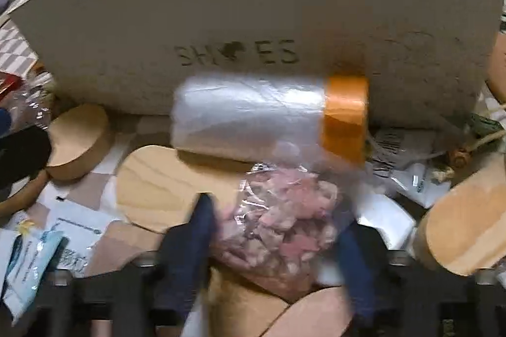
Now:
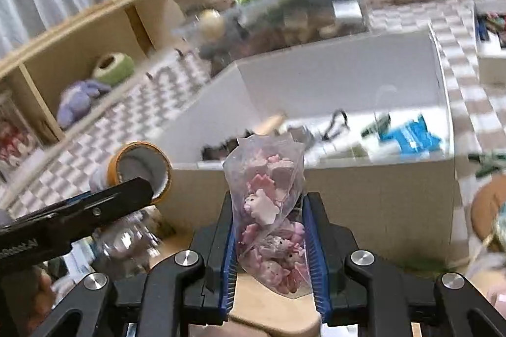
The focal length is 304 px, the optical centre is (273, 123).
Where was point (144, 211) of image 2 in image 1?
[39, 88]
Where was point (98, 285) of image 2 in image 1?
on the gripper
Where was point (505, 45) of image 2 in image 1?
out of view
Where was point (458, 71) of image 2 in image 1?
out of view
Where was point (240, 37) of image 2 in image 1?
out of view
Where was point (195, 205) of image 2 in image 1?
[84, 46]
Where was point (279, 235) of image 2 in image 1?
moved
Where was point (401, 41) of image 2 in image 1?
out of view
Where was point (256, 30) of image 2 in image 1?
out of view
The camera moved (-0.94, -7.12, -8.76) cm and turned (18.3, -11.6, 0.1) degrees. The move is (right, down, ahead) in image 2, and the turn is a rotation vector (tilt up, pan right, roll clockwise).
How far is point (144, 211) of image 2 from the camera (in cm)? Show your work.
In image 1: (39, 88)
Lens distortion: too large to triangulate
Depth ≈ 37.9 cm
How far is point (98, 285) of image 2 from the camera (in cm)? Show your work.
In image 1: it moves with the camera, so can't triangulate
Depth ≈ 6.1 cm
